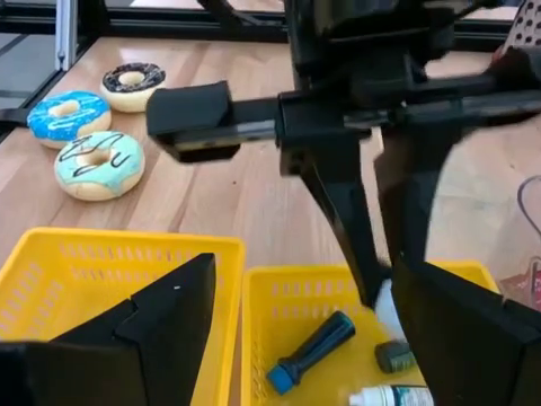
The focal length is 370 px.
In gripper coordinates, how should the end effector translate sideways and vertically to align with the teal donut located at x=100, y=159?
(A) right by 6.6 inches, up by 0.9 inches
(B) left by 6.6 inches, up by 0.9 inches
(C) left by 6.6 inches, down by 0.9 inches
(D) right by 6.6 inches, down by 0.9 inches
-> C
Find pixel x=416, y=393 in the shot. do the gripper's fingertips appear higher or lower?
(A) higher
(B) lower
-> A
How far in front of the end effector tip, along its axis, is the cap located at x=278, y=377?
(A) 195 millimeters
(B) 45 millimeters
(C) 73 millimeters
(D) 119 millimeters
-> C
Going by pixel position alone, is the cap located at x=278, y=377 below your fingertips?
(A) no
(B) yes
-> B
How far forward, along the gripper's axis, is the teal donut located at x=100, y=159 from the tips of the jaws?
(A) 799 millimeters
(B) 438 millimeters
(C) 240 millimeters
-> C
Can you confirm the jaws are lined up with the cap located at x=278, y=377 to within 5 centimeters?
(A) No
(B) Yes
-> A
